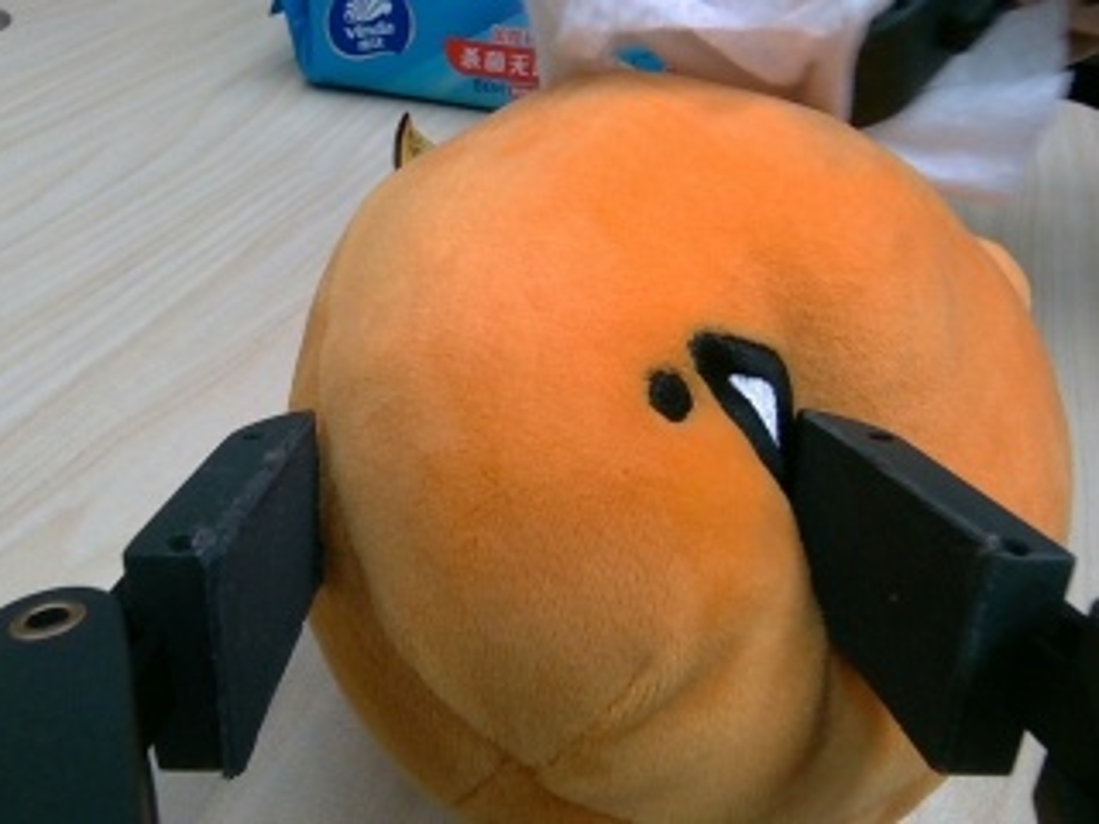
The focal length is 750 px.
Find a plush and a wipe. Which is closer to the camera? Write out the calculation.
Plush: at (657, 266), depth ≈ 8.5 cm
Wipe: at (774, 46), depth ≈ 12.4 cm
Comparison: 8.5 < 12.4
Answer: plush
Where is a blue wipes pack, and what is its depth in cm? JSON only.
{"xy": [434, 49], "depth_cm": 29.8}
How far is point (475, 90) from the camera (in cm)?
30.7
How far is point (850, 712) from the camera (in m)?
0.081
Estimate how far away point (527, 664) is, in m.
0.072
